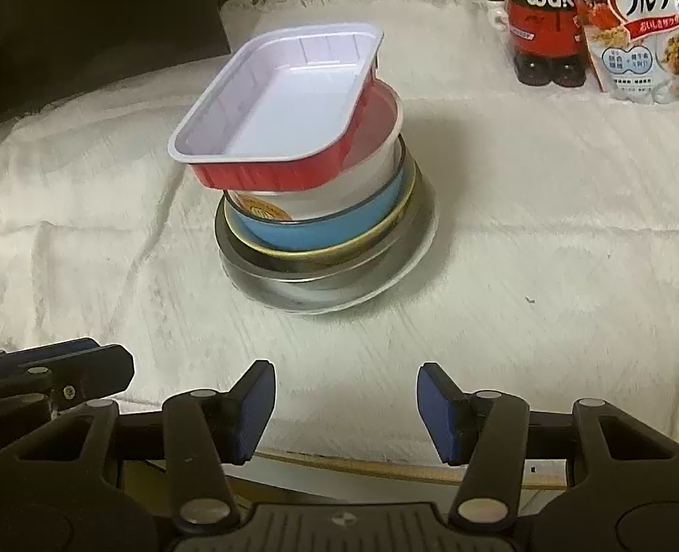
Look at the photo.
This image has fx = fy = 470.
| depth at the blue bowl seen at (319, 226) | 32.2 centimeters |
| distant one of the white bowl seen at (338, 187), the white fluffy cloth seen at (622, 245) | The white fluffy cloth |
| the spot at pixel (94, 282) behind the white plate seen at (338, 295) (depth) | 12.1 centimeters |
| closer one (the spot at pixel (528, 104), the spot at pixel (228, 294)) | The spot at pixel (228, 294) |
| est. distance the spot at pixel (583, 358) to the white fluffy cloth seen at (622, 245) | 11.6 centimeters |
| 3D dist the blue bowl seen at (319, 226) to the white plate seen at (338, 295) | 5.5 centimeters |
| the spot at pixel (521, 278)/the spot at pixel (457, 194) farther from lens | The spot at pixel (457, 194) |
